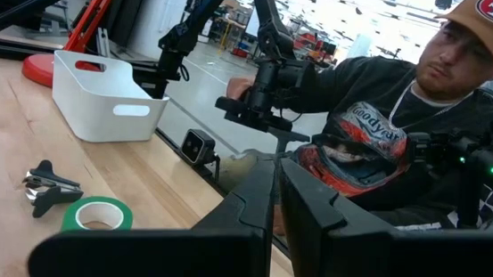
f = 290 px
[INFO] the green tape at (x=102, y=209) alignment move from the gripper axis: 16.5 cm left, 13.5 cm down
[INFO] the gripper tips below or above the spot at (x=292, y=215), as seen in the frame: above
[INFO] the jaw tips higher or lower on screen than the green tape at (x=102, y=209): higher
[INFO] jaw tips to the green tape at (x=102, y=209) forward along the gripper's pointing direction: 15.2 cm
